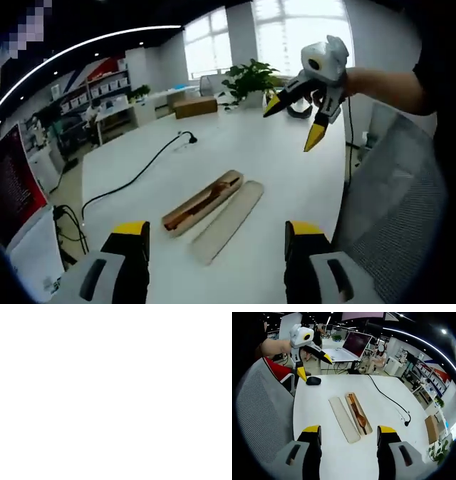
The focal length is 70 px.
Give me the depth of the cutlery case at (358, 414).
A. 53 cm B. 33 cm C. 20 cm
B. 33 cm
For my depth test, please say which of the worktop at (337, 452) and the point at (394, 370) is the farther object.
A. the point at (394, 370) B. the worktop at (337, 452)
A. the point at (394, 370)
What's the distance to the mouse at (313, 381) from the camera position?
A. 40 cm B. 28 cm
A. 40 cm
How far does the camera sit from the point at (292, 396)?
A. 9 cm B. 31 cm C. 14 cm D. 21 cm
B. 31 cm
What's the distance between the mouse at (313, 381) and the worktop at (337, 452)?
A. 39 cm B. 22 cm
A. 39 cm
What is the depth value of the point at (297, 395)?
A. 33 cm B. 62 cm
A. 33 cm
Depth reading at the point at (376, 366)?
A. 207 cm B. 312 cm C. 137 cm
A. 207 cm
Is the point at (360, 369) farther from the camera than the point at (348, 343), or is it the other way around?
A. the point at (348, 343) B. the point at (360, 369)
B. the point at (360, 369)
